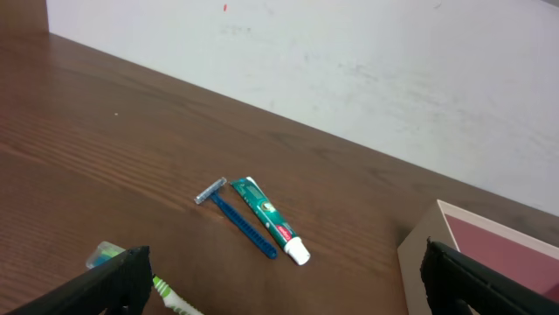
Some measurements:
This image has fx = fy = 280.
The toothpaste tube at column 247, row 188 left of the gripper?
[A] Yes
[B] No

[A]

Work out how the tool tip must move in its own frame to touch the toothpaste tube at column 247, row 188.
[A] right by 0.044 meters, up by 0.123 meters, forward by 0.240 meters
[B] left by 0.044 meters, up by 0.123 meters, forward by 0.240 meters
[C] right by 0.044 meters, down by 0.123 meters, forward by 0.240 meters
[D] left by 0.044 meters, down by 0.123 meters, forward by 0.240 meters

[D]

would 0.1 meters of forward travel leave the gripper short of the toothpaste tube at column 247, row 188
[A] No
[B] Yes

[B]

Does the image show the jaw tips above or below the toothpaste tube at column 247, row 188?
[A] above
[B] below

[B]

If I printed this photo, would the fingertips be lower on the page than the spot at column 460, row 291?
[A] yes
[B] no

[B]

